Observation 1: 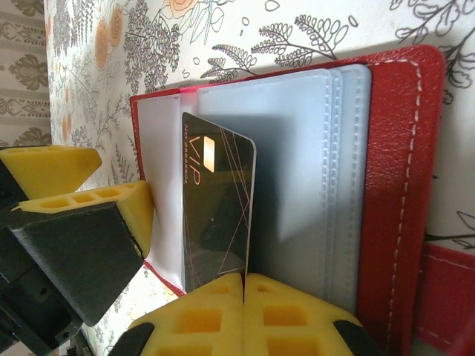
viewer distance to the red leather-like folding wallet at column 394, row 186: 64 millimeters
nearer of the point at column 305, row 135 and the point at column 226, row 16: The point at column 305, row 135
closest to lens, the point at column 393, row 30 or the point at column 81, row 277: The point at column 393, row 30
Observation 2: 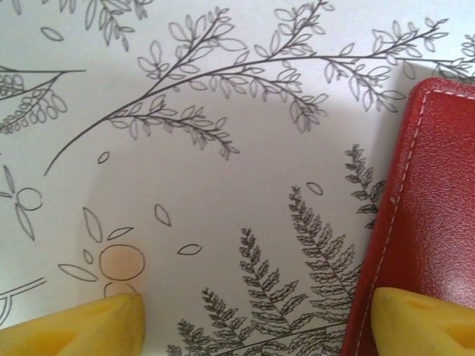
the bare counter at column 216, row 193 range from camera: 91 millimeters
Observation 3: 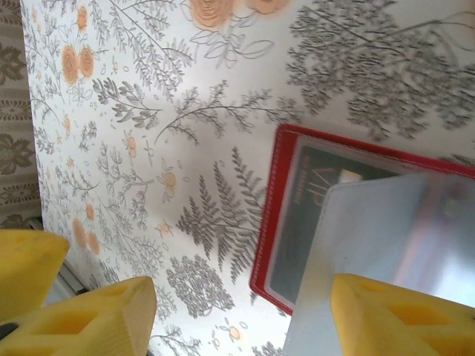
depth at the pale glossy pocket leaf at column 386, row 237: 110 millimeters
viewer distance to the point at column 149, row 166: 240 millimeters
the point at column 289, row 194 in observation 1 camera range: 84 millimeters
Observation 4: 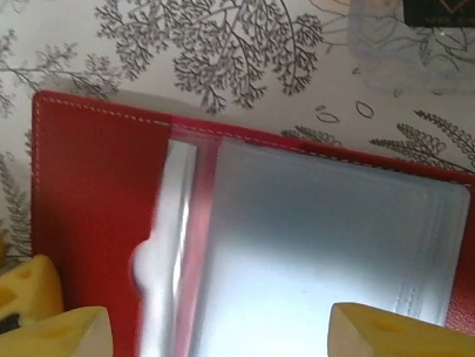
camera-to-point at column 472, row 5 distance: 100 millimeters
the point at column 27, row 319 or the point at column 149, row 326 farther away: The point at column 149, row 326
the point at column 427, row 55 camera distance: 118 millimeters
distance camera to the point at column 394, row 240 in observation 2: 87 millimeters
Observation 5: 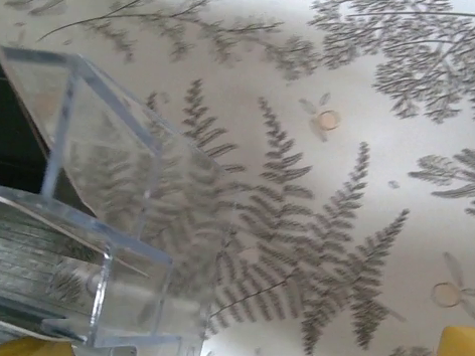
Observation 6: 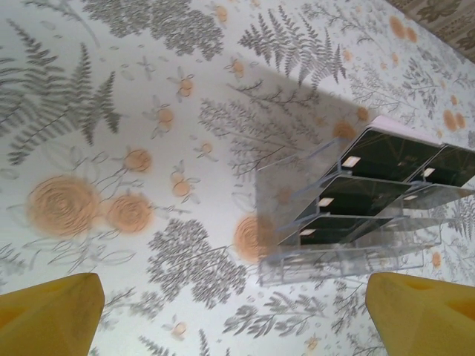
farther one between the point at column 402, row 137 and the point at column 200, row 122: The point at column 200, row 122
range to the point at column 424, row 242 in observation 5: 131 millimeters
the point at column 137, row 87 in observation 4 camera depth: 154 millimeters
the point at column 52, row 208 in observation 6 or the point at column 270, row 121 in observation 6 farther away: The point at column 270, row 121 in observation 6
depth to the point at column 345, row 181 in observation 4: 126 millimeters
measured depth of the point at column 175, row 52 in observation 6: 251 millimeters
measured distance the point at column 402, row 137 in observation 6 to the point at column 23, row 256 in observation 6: 250 millimeters
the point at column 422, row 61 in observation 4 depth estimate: 119 millimeters
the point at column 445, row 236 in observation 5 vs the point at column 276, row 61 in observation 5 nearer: The point at column 445, row 236 in observation 5
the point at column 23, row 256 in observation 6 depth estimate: 171 millimeters
